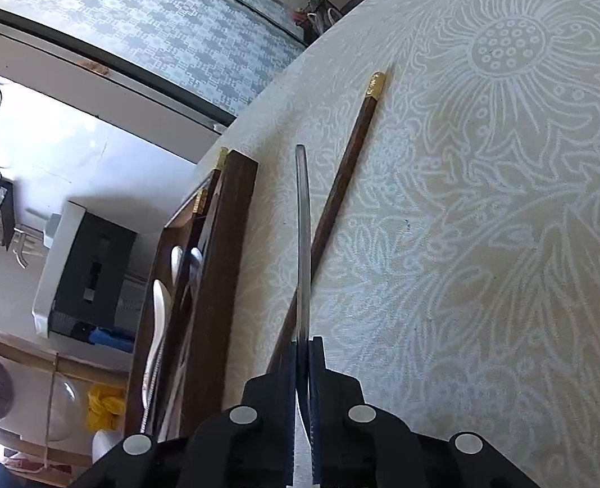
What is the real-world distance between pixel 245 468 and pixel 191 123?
0.874 metres

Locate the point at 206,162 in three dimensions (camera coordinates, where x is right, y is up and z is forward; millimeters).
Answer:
(-135, 118, 478)

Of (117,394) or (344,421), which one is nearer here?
(344,421)

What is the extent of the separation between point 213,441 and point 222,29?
1476 mm

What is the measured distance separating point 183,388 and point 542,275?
207 millimetres

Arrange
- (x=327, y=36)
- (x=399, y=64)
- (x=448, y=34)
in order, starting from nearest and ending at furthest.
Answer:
(x=448, y=34) → (x=399, y=64) → (x=327, y=36)

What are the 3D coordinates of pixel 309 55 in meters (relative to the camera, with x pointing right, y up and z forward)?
(0.010, 0.201, 0.330)

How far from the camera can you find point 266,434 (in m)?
0.075

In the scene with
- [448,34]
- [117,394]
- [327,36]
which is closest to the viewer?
[448,34]

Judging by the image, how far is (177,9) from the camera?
1.046m

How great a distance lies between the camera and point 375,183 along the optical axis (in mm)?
176

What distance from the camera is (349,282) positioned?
0.164m

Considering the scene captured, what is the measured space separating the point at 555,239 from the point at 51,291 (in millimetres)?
1032

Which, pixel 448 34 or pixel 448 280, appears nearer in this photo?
pixel 448 280

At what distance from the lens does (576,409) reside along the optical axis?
0.067m

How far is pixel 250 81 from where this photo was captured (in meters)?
1.141

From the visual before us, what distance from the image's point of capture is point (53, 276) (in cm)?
78.4

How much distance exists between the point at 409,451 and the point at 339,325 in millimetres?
95

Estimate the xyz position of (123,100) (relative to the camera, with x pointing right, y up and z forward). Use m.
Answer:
(-0.421, 0.347, 0.697)

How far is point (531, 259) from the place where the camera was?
0.319ft

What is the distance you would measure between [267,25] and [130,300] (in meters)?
1.392

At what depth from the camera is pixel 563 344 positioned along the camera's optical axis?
7.8 centimetres

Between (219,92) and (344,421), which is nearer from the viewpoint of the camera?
(344,421)
